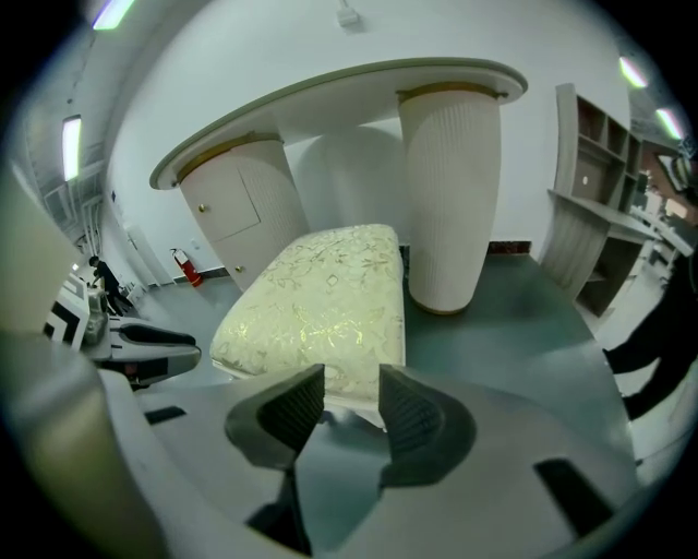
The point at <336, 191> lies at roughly 778 millimetres from the camera.
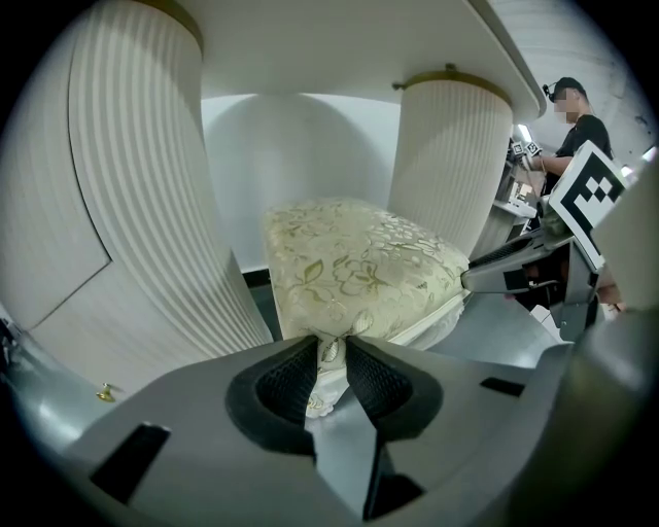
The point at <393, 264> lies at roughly 139 millimetres from the camera.
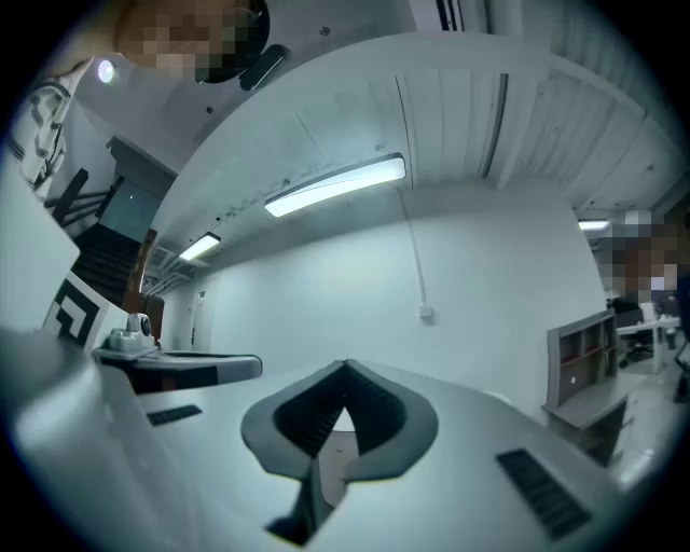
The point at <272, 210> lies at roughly 1280 millimetres from the camera.
